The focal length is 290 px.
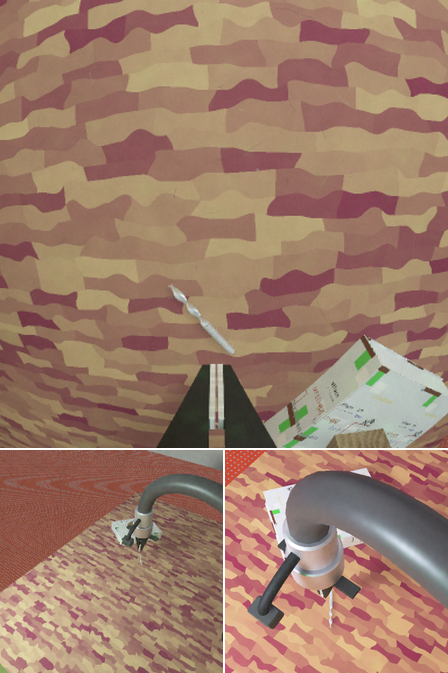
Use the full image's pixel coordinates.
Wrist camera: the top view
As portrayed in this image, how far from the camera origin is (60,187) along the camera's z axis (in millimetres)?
159

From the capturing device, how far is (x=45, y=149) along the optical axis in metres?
0.15

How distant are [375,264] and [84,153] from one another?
0.19 metres

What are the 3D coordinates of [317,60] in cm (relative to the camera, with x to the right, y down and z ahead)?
(5.2, -9.0, 13.5)

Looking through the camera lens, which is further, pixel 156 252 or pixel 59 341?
pixel 59 341

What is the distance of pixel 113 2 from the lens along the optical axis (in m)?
0.13

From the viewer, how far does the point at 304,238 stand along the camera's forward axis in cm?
16.3

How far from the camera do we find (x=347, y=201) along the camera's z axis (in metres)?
0.16

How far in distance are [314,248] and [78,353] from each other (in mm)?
198

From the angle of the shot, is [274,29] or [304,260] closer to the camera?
[274,29]

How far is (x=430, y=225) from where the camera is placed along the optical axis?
15.8cm

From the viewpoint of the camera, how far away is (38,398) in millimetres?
222

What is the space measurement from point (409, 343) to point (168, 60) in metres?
0.27

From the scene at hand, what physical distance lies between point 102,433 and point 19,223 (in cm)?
23.5

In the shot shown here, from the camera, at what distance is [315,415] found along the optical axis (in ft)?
0.55

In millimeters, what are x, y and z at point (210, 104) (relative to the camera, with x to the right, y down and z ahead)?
(-7, -64, 144)

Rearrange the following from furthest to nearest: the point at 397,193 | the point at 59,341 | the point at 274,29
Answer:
the point at 59,341 > the point at 397,193 > the point at 274,29

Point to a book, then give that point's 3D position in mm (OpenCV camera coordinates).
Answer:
[364, 400], at (98, 124, 157)
